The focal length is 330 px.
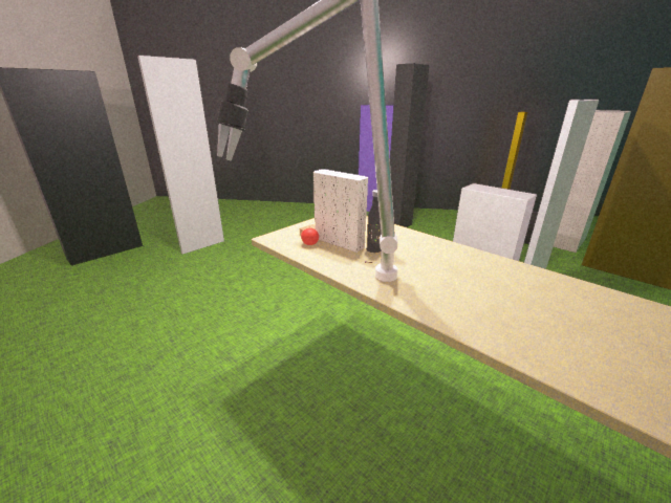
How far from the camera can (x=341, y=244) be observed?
1.29 metres

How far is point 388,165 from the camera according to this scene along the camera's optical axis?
3.013 feet

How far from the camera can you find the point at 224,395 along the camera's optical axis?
1.56 meters

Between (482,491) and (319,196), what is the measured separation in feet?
4.05

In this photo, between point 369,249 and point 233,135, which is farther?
point 369,249

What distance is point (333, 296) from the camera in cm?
234.0

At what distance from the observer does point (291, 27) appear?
0.83 m

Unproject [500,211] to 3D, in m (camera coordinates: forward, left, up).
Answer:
(2.359, -1.183, 0.289)

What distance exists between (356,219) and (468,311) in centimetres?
49.6

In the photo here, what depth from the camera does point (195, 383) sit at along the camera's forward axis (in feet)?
5.35

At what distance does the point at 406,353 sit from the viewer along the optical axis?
181.9cm

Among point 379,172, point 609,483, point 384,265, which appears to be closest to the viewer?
point 379,172

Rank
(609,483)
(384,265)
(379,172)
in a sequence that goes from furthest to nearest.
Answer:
(609,483) > (384,265) > (379,172)

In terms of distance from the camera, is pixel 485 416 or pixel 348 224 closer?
pixel 348 224

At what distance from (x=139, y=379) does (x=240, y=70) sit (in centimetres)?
154.0

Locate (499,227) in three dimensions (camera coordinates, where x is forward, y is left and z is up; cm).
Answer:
(240.1, -119.7, 17.2)

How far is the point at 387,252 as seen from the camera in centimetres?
101.3

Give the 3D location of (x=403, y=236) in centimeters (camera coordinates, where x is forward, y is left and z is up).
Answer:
(139.7, -28.7, 6.4)

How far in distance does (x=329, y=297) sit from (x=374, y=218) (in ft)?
4.04

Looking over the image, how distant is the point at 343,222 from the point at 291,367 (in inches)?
35.49

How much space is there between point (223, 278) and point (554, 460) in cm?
223.1

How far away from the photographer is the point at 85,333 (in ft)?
6.45
